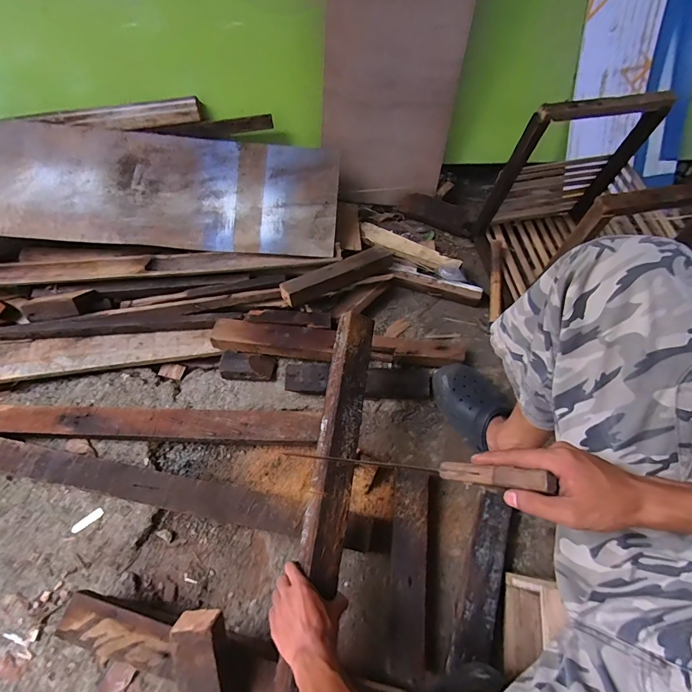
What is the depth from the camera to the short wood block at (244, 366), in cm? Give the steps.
Edge pixels: (219, 364), (276, 371)
True size across the view ≈ 13.2 cm
Size in pixels = √((276 - 219)² + (371 - 364)²) = 57 px
Focal length ≈ 380 px
Distance from the camera = focal length · true size / size in pixels = 380 · 13.2 / 57 = 88.0 cm
